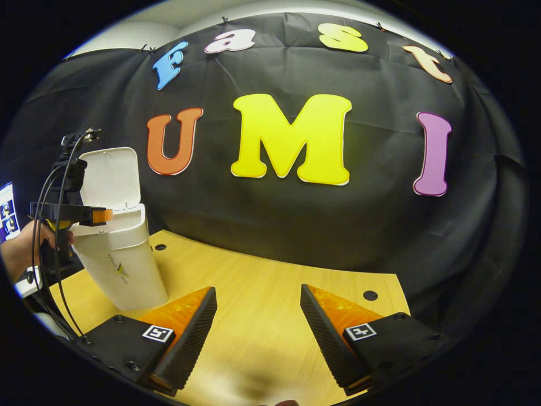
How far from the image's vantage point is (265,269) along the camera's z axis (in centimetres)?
58.2

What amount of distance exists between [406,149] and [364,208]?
241 millimetres

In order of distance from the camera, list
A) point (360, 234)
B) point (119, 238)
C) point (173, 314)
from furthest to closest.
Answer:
point (360, 234) > point (119, 238) > point (173, 314)

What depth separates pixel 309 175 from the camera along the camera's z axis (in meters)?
0.484

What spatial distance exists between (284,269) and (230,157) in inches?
18.28

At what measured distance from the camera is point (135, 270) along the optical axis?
0.954 feet

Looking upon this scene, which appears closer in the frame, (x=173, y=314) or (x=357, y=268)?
(x=173, y=314)

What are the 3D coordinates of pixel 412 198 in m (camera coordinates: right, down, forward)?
(0.426, -0.021, 0.414)

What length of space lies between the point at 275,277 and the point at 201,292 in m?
0.471

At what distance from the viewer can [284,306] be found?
16.53 inches

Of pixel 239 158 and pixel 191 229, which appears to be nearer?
pixel 239 158

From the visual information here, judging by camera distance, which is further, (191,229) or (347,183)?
(191,229)

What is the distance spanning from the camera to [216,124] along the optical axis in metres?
0.517

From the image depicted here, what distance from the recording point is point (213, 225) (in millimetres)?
637

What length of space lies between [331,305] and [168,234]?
0.830 m

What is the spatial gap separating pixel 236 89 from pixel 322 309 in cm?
64.4

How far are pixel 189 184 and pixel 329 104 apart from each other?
0.555m

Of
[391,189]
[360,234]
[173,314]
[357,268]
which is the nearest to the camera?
[173,314]

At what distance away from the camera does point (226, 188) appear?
56.8 centimetres

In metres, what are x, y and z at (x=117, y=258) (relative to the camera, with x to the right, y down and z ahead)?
(-0.319, 0.130, 0.255)

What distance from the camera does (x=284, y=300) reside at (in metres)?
0.444

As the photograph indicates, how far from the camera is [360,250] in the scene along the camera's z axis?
0.527m

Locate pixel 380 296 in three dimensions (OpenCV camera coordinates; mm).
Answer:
(371, 341, 432)
